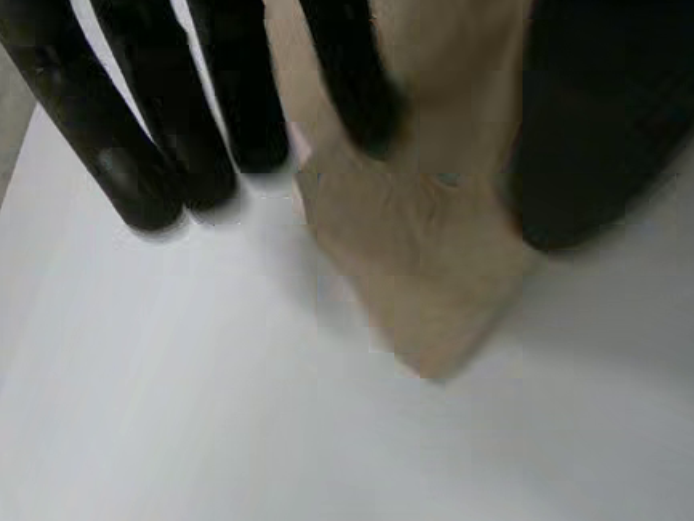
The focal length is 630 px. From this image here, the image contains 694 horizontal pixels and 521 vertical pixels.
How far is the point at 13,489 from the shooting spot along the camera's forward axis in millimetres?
397

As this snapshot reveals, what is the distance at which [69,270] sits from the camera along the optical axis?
0.413 meters

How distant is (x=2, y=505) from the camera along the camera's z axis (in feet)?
1.314

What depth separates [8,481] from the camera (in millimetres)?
402

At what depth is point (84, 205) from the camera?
0.420 m

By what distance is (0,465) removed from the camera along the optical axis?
1.364 ft
